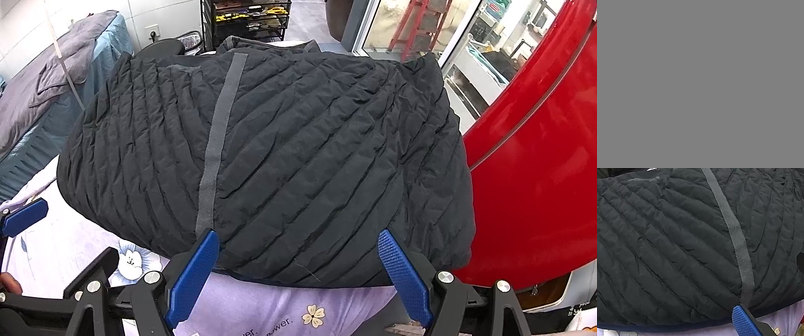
Quick one: depth of the spot at pixel (617, 272)?

Approximately 7.1 in

Tell me which of the spot at pixel (769, 249) and the spot at pixel (739, 322) is more distant from the lens.

The spot at pixel (769, 249)

Tell me how far into the scene the spot at pixel (697, 211) sits, measured from the camera.

Approximately 8.6 in

What's the depth to the spot at pixel (603, 238)?

Approximately 7.8 in

What's the distance to the spot at pixel (663, 233) from the camera position?

Approximately 8.2 in

